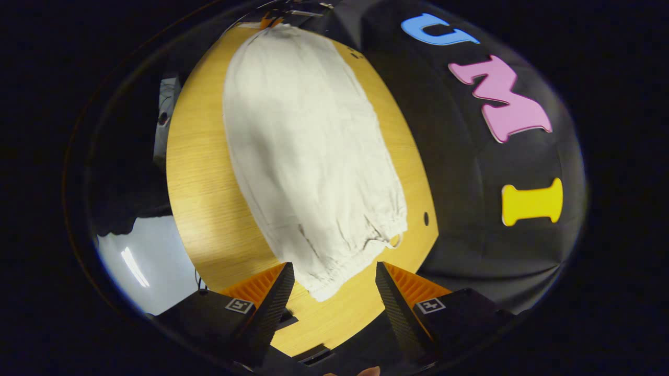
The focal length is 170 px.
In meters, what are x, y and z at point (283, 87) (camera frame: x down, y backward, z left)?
(-0.186, -0.207, 0.082)

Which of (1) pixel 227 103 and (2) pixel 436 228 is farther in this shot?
(2) pixel 436 228

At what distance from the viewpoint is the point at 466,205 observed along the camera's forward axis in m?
0.517

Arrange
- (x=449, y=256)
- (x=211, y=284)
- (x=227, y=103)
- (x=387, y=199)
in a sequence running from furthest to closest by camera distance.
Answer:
(x=449, y=256) → (x=387, y=199) → (x=227, y=103) → (x=211, y=284)

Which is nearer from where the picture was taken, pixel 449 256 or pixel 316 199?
pixel 316 199

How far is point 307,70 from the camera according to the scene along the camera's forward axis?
0.810 feet

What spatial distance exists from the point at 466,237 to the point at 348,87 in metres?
0.756

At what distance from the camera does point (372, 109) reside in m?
0.407

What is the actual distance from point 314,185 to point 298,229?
0.068 metres

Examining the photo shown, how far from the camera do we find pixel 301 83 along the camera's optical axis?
0.234m

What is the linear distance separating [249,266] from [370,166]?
0.905ft

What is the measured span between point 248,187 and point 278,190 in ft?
0.119

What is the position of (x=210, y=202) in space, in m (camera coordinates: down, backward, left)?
(0.012, -0.131, 0.123)

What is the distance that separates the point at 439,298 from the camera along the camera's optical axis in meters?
0.062

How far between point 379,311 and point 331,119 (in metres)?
0.445

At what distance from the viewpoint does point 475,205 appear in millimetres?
480

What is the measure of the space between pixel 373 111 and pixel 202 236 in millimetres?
476

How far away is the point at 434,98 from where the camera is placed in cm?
46.4

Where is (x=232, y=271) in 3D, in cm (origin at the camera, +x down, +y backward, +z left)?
(9.0, -12.8, 10.4)

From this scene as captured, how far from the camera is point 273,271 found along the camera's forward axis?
0.119 meters

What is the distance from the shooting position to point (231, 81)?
14.7 cm

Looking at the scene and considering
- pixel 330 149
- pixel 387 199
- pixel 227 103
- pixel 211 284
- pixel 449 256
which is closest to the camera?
pixel 211 284
